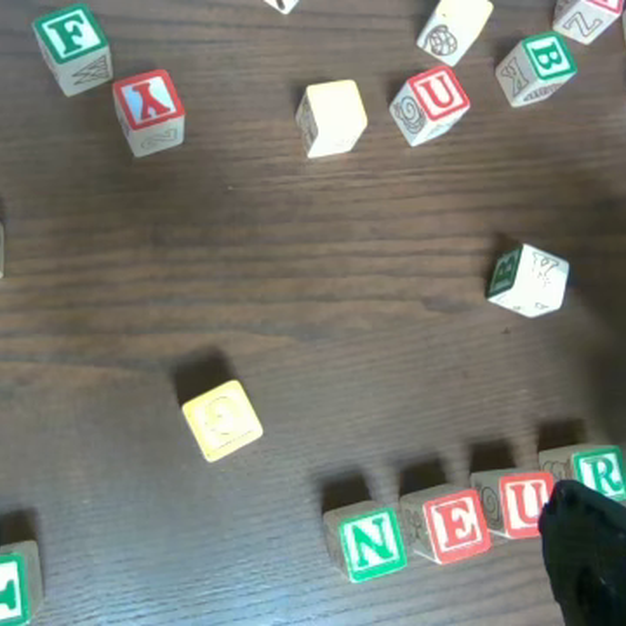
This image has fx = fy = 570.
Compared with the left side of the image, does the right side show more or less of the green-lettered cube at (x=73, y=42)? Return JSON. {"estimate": "less"}
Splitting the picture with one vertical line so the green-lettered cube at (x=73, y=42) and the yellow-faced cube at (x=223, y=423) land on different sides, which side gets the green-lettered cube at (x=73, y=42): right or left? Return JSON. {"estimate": "left"}
